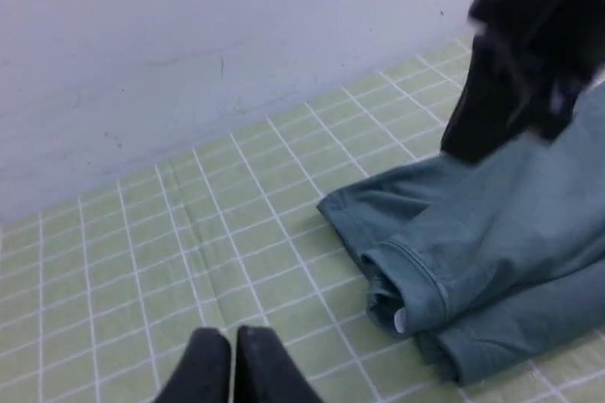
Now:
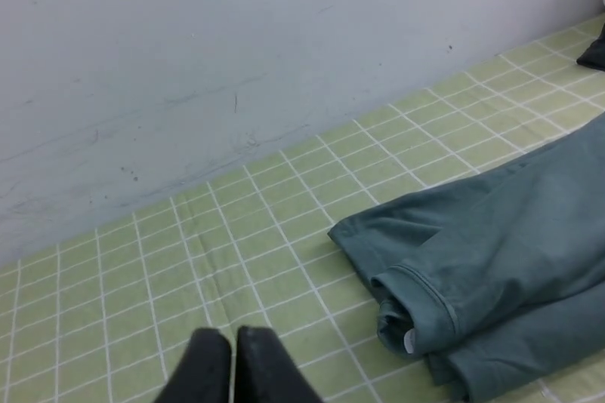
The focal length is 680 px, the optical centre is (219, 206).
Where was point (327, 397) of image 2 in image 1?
[318, 381]
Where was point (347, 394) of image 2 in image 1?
[335, 372]
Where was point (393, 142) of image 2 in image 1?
[383, 111]
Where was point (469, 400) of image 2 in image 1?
[459, 380]
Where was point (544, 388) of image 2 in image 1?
[535, 369]
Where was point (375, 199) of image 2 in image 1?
[365, 171]
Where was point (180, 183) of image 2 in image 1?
[165, 150]
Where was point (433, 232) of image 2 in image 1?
[423, 207]
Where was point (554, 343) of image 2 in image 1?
[545, 324]
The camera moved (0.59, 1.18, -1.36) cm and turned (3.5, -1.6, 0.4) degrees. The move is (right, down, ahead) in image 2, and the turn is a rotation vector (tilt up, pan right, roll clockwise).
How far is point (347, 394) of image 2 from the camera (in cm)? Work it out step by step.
Match in image 1: (335, 372)
Lens distortion: small
With the camera's turn undone = (335, 372) rotated by (-3.5, 1.6, -0.4) degrees = (358, 417)
Parallax in y = 417 − 394 = 23 px
Pixels from centre = 417 − 206 = 211 px
Depth = (focal length × move down − pixels from centre × move ahead) ÷ parallax = (680 × 1.18 − 211 × (-1.36)) ÷ 23 = (802.4 − (-286.96)) ÷ 23 = 1089.36 ÷ 23 = 47.4 cm
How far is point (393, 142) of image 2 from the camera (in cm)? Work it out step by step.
Match in image 1: (383, 111)
Lens distortion: small
With the camera's turn undone = (383, 111) rotated by (-3.5, 1.6, -0.4) degrees = (402, 151)
Parallax in x = 402 − 393 = 9 px, too small to triangulate
Depth ≈ 75.0 cm
